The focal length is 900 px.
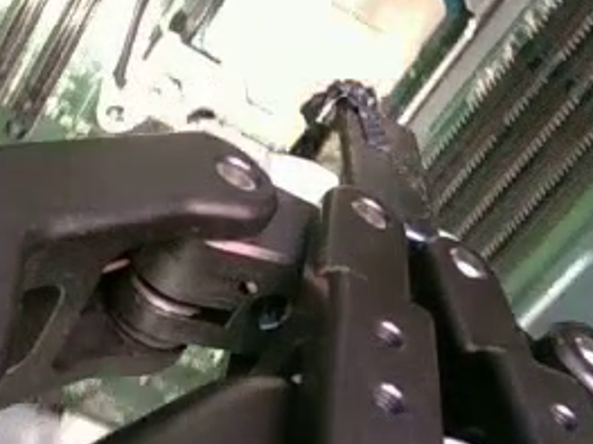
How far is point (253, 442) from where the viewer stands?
8.4cm

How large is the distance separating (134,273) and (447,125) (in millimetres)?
126

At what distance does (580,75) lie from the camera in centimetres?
21.4

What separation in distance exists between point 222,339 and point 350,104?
0.062 metres

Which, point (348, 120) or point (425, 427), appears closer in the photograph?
point (425, 427)

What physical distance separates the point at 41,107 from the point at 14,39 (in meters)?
0.018

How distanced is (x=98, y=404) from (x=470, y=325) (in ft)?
0.592

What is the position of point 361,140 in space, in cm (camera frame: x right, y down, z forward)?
(1.1, -1.4, 15.2)

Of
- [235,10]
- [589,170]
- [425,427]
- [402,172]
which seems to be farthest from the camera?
[589,170]

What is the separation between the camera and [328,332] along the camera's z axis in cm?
9.3

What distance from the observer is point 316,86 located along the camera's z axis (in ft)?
0.677

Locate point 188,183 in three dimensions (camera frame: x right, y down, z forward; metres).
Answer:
(-0.013, -0.005, 0.110)

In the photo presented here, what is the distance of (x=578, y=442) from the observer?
9.5cm

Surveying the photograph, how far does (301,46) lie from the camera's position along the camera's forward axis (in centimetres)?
20.1

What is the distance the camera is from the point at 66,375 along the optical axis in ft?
0.348

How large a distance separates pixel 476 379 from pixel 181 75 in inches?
4.88

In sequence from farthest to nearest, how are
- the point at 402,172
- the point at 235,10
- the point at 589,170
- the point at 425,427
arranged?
1. the point at 589,170
2. the point at 235,10
3. the point at 402,172
4. the point at 425,427

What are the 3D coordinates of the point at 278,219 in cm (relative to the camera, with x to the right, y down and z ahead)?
(-0.2, 0.0, 12.2)

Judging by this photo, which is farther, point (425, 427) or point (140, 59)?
point (140, 59)

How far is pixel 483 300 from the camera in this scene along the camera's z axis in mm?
122

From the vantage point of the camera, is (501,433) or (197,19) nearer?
(501,433)

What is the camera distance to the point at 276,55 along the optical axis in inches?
7.97

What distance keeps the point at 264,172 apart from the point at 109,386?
162 mm
